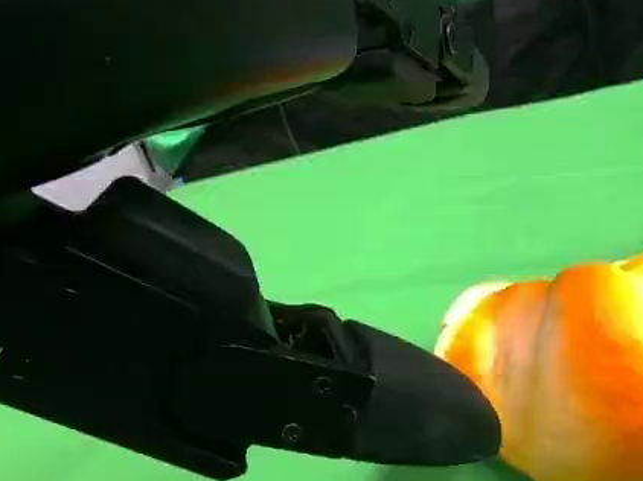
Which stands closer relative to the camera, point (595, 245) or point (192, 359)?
point (192, 359)

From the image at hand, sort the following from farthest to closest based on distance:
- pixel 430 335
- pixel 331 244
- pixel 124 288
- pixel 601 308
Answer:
pixel 331 244 > pixel 430 335 > pixel 601 308 > pixel 124 288

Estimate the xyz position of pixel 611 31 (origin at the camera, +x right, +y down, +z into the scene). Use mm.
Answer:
(421, -306, 833)

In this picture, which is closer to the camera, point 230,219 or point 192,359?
point 192,359

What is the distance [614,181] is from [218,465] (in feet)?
0.980

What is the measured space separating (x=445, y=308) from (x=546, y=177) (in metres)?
0.147

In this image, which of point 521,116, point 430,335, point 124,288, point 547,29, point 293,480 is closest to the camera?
point 124,288

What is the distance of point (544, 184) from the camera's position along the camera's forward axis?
355 millimetres

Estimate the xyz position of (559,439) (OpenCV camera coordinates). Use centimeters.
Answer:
(5.6, 4.7, 13.7)

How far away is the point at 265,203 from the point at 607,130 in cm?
30.0

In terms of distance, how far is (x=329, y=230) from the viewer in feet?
1.385

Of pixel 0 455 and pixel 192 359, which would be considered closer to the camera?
pixel 192 359

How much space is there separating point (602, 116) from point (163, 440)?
0.436 metres

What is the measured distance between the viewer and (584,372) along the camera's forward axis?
0.136 metres

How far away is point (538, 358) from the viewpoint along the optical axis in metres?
0.146

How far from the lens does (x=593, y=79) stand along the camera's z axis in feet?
2.875

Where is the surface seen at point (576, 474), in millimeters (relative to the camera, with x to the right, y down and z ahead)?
(60, 55, 137)

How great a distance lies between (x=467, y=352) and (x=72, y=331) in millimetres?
112

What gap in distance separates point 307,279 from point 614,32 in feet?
2.368

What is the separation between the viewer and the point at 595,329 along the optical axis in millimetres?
139

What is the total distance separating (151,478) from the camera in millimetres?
235

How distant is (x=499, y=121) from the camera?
53.0 centimetres

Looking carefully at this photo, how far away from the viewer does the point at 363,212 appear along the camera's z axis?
435mm
